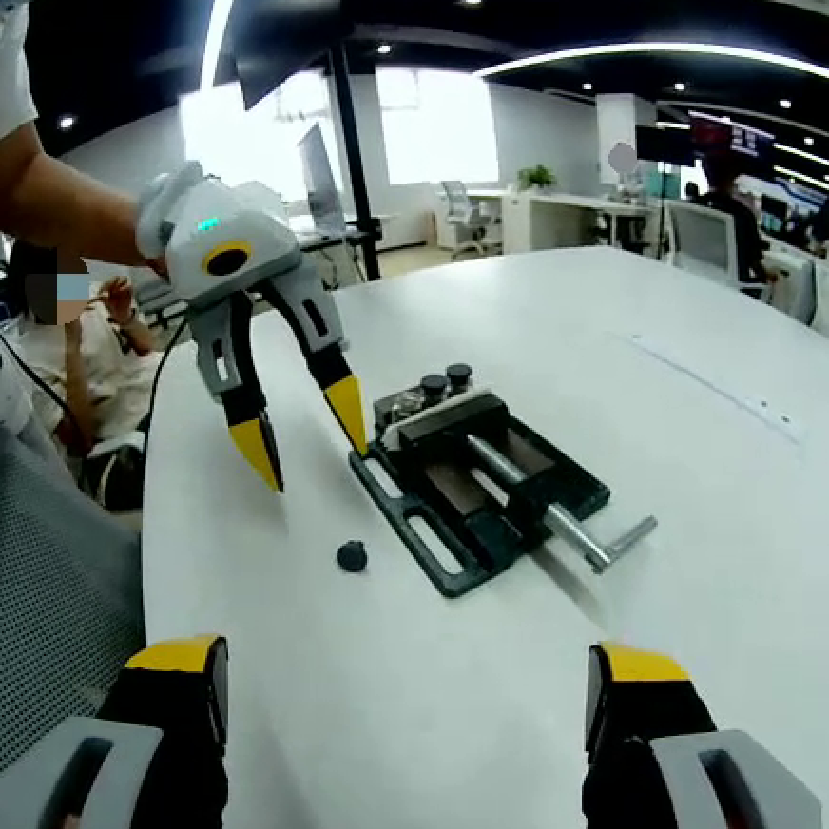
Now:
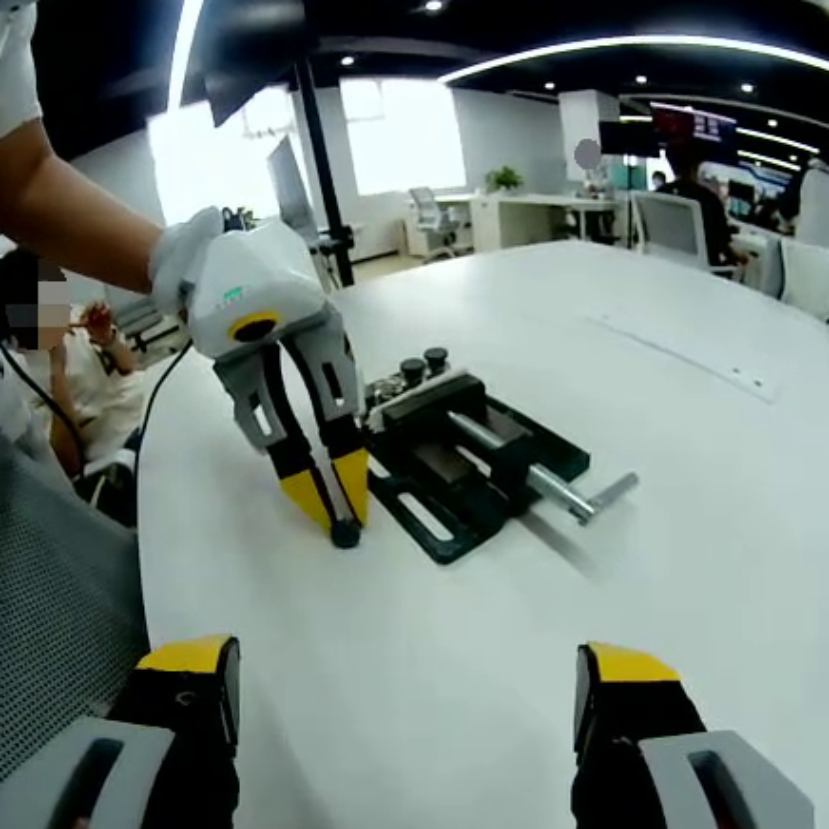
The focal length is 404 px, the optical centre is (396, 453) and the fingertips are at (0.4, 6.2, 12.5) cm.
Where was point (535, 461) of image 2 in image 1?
[554, 499]
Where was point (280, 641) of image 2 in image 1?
[279, 649]
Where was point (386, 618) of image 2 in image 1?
[388, 647]
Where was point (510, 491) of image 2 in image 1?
[525, 527]
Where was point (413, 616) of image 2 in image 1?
[417, 645]
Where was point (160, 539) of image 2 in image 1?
[164, 535]
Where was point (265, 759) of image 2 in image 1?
[258, 763]
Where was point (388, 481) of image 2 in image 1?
[399, 503]
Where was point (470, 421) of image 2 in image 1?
[490, 447]
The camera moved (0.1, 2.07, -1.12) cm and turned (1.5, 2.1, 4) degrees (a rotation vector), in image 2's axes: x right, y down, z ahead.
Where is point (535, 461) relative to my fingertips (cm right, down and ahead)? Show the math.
Match in image 1: (554, 499)
Lens distortion: small
Corrected for the turn = (554, 499) rotated by (-1.5, -2.1, -4) degrees = (541, 499)
Shift in y = 499 - 461 = 38 px
Pixels from centre = 499 - 453 = 46 px
Depth = (focal length * move down - pixels from centre * move ahead) / shift = (404 * 2.07 - 46 * (-1.12)) / 38 = (836.28 - (-51.52)) / 38 = 887.8 / 38 = 23.4 cm
Right of the camera ≈ 8.4 cm
Down from the camera ≈ 0.5 cm
From the fingertips = (right, down, depth) - fingertips = (8.4, 0.5, 23.4) - (0.4, 6.2, 12.5) = (8.0, -5.7, 10.9) cm
Between the fingers? no
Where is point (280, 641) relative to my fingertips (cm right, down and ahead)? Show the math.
Match in image 1: (279, 649)
Lens distortion: too large to triangulate
Estimated depth ≈ 20.1 cm
Right of the camera ≈ -6.4 cm
Down from the camera ≈ 10.5 cm
From the fingertips = (right, down, depth) - fingertips = (-6.4, 10.5, 20.1) - (0.4, 6.2, 12.5) = (-6.8, 4.3, 7.6) cm
Between the fingers? no
